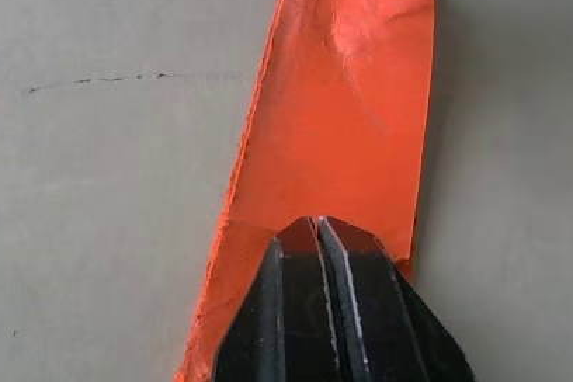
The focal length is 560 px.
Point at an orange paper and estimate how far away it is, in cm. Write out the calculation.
Location: (332, 146)
Edge pixels: (235, 166), (415, 214)
Apparent span = sqrt((415 - 235)^2 + (214 - 166)^2) = 186 px
Physical span: about 3.7 cm
Distance from the camera = focal length * physical span / apparent span = 560 * 3.7 / 186 = 11.1 cm
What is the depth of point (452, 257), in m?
0.107
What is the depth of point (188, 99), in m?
0.120
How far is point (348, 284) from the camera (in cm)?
7.3
